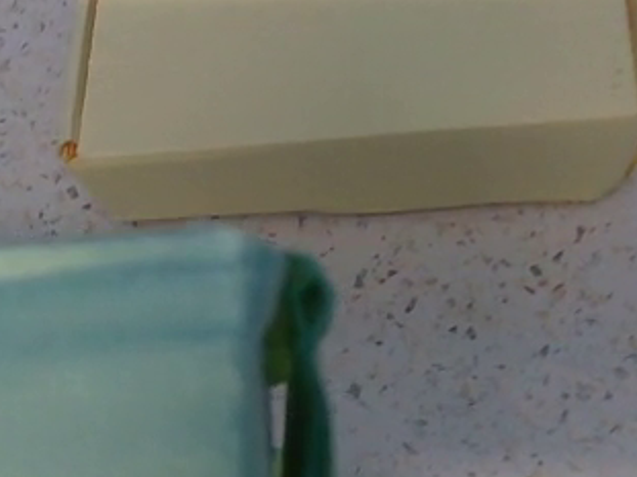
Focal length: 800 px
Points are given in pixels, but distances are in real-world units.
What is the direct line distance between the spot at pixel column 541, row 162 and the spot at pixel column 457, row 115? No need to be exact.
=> Roughly 3 cm.
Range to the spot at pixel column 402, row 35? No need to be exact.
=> The camera is 21 cm from the spot at pixel column 402, row 35.
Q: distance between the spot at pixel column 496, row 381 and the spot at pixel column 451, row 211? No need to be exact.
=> 5 cm or so.
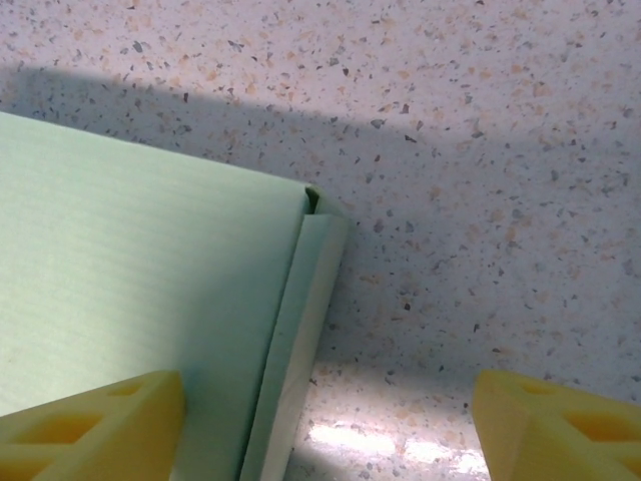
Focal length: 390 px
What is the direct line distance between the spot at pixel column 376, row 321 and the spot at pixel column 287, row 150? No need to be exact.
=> Roughly 7 cm.
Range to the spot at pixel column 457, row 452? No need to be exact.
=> The camera is 12 cm from the spot at pixel column 457, row 452.
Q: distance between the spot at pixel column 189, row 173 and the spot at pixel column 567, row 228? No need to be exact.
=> 11 cm or so.
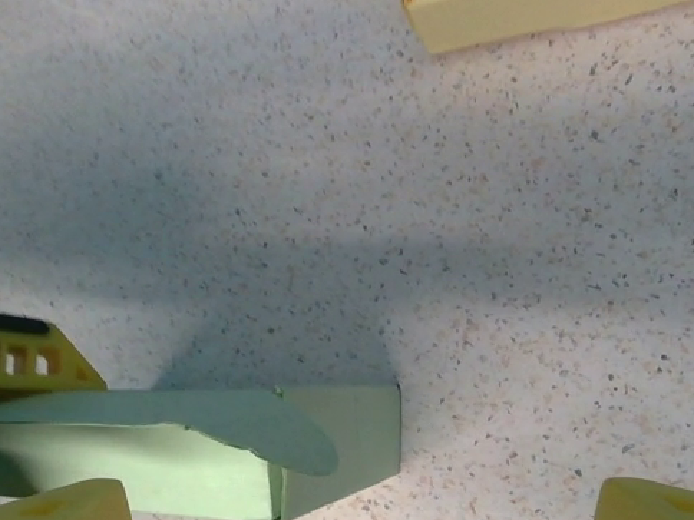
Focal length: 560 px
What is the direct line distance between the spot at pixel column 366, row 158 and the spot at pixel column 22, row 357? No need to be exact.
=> Roughly 18 cm.
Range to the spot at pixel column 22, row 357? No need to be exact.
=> The camera is 21 cm from the spot at pixel column 22, row 357.
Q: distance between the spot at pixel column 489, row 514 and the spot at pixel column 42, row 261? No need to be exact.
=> 33 cm or so.
